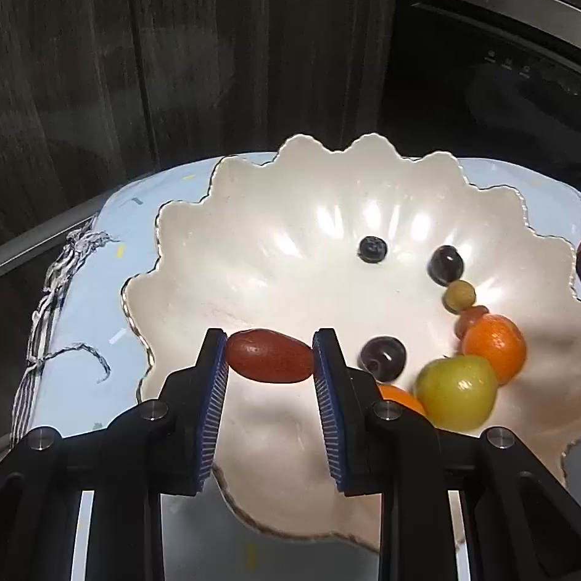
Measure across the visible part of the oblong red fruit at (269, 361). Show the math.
True span ≈ 1.7 cm
Edges: (269, 330), (269, 383)
Span in the image = 383 - 330 = 53 px
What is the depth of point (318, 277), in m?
0.269
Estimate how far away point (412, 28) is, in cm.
48.5
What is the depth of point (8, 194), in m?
0.335
